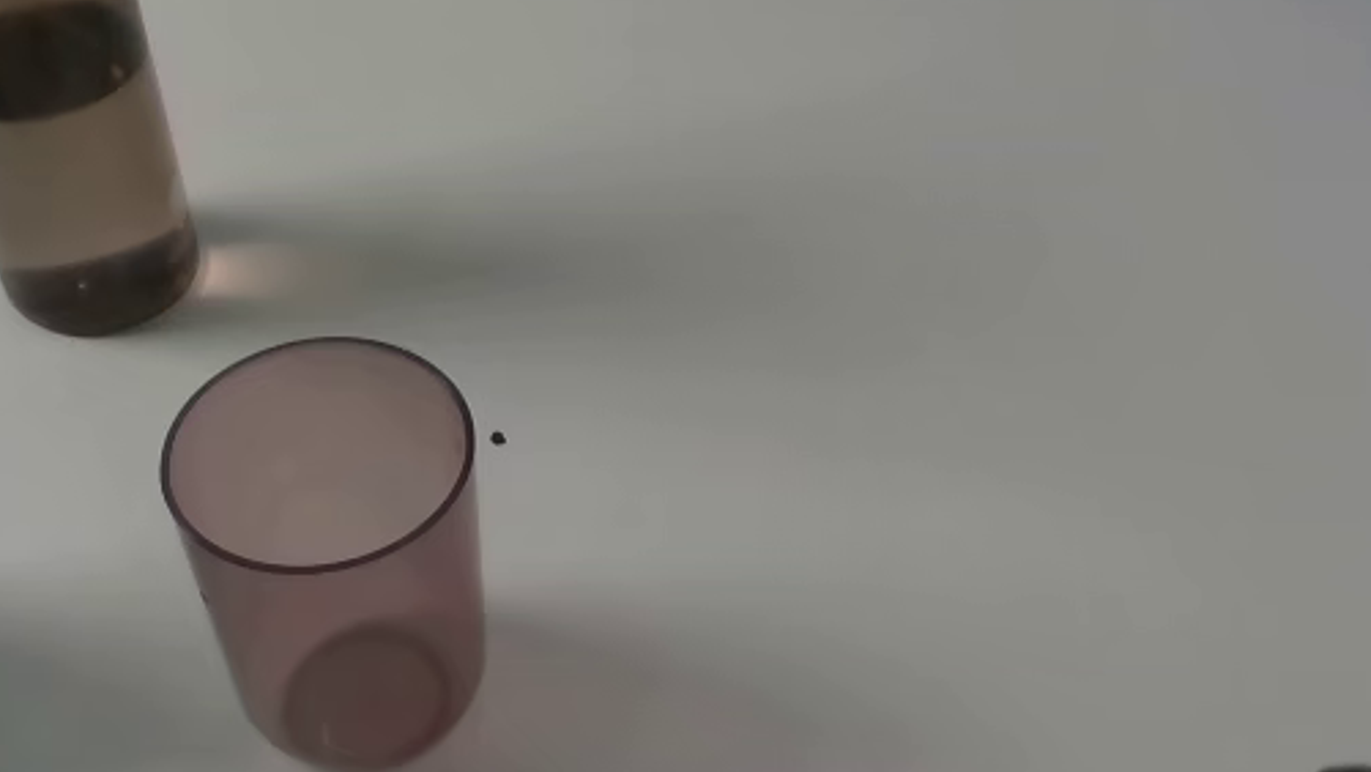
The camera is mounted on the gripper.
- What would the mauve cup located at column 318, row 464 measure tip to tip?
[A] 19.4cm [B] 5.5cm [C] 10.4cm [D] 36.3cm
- C
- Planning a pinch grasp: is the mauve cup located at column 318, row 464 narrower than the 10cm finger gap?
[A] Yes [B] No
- A
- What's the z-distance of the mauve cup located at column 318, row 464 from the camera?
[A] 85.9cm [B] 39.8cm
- B
